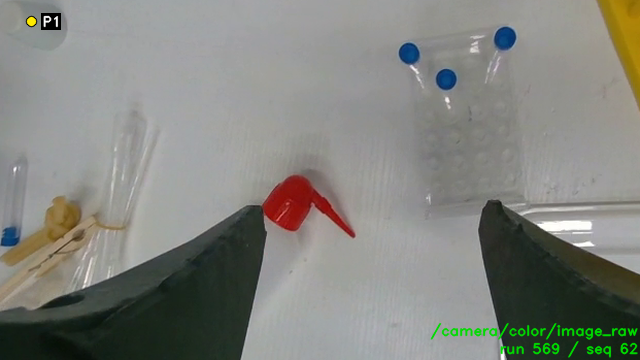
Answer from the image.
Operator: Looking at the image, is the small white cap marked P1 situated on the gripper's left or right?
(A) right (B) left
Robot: (B) left
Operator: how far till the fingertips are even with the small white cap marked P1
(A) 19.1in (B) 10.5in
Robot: (B) 10.5in
